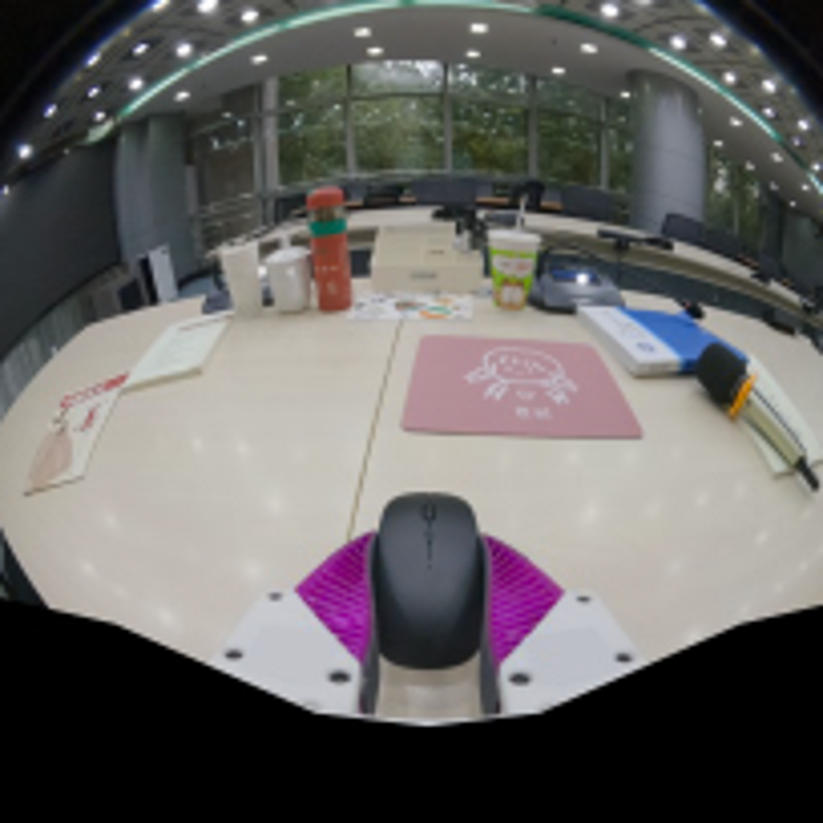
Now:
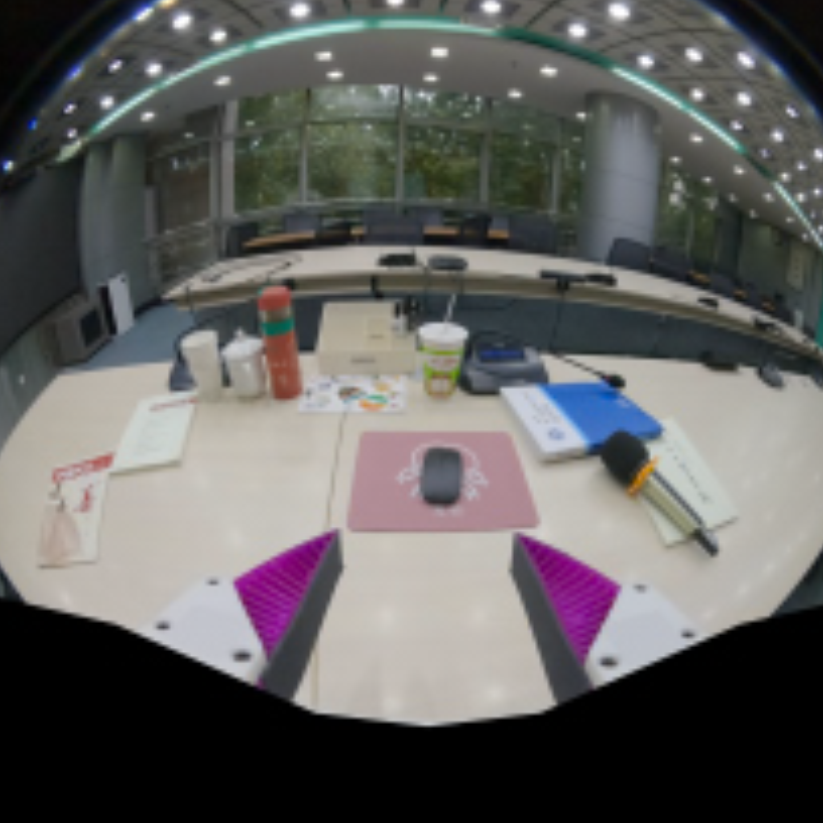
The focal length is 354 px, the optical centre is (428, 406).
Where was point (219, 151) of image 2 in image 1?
[261, 129]
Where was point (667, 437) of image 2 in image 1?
[753, 369]
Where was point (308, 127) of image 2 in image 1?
[352, 105]
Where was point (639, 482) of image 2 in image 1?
[740, 400]
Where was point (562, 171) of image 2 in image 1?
[610, 151]
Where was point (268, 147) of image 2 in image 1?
[311, 127]
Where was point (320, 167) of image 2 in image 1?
[365, 147]
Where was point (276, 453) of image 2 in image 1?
[317, 357]
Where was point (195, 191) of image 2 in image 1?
[238, 166]
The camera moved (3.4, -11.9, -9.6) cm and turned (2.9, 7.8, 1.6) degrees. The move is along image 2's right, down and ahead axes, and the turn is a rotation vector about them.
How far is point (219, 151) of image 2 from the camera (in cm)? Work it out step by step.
Same point in image 1: (261, 129)
Lens distortion: too large to triangulate
Depth: about 329.6 cm
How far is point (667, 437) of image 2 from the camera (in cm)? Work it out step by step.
Same point in image 1: (753, 369)
Lens distortion: too large to triangulate
Depth: about 59.9 cm
